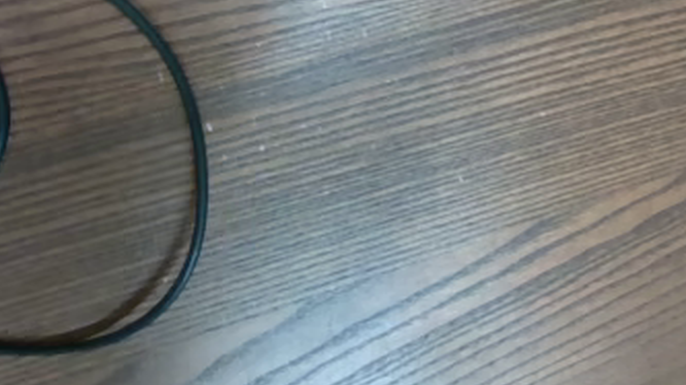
Prompt: How far is the spot at pixel x=353, y=239 from me, looking through this camera?
Options: 18.1 cm | 12.0 cm | 27.4 cm
Response: 27.4 cm

Prompt: Give the depth of the spot at pixel x=252, y=182 relative to the camera.
Options: 9.2 cm | 18.4 cm | 13.0 cm | 26.1 cm
Response: 26.1 cm

Prompt: What distance is the spot at pixel x=495, y=159 from the camera at?
Options: 2.7 cm | 27.1 cm | 12.5 cm | 5.8 cm
Response: 27.1 cm

Prompt: Is the spot at pixel x=431, y=95 less than 44 cm from the camera?
Options: No | Yes
Response: Yes

Prompt: Find the distance between the spot at pixel x=664, y=21 and the camera.
Options: 242.3 cm | 26.2 cm | 115.5 cm | 55.0 cm
Response: 26.2 cm

Prompt: What's nearer the camera in this picture, the spot at pixel x=507, y=147 or the spot at pixel x=44, y=15?
Options: the spot at pixel x=507, y=147 | the spot at pixel x=44, y=15
Response: the spot at pixel x=44, y=15

